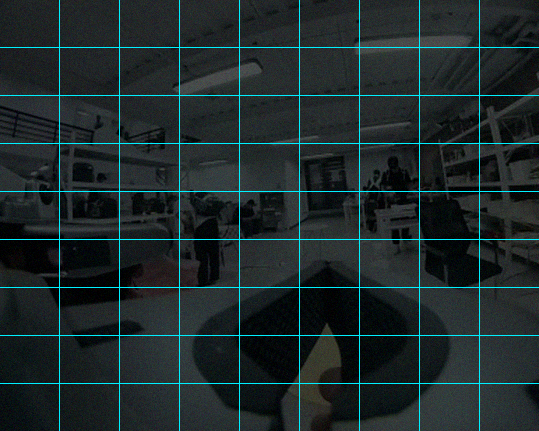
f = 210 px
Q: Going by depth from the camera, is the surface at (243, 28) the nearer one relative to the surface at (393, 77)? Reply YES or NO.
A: YES.
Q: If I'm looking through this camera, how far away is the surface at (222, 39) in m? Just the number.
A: 1.68
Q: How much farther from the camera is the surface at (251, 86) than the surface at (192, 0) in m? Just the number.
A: 1.67
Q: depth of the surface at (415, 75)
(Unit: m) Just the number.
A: 2.19
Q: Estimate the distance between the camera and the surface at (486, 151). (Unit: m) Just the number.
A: 1.77
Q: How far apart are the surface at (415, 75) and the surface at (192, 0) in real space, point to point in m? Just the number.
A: 3.15
